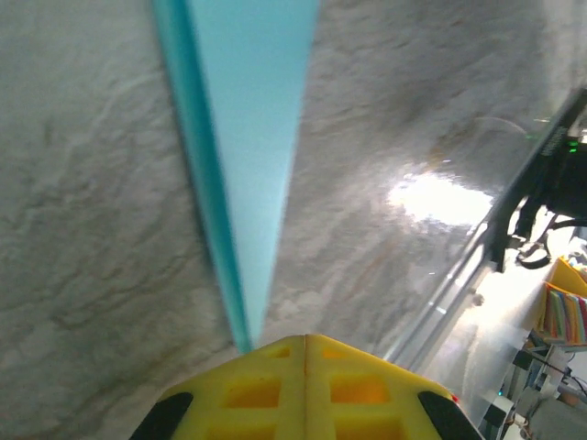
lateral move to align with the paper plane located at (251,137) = 1.2 cm to the left
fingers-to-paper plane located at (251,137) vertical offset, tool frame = 5.4 cm up
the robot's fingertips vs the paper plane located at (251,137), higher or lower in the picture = lower
